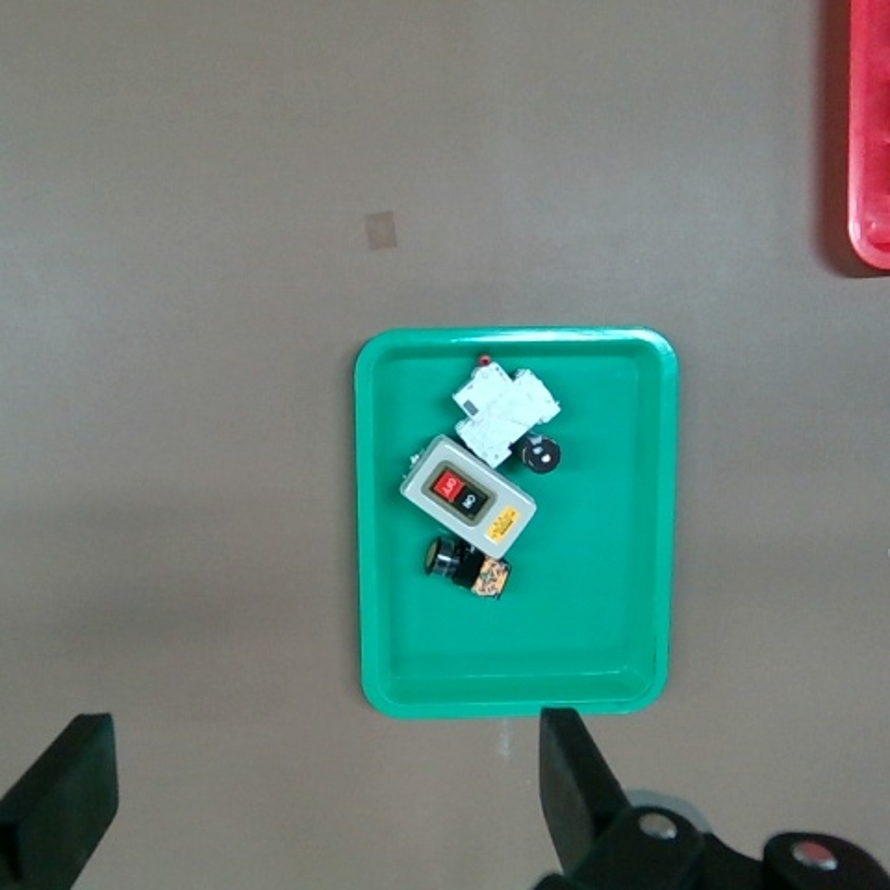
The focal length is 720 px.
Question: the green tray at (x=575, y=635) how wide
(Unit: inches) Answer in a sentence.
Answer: The estimated width of the green tray at (x=575, y=635) is 10.3in.

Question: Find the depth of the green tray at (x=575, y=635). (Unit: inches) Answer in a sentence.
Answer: The green tray at (x=575, y=635) lies at roughly 25.0in from the camera.

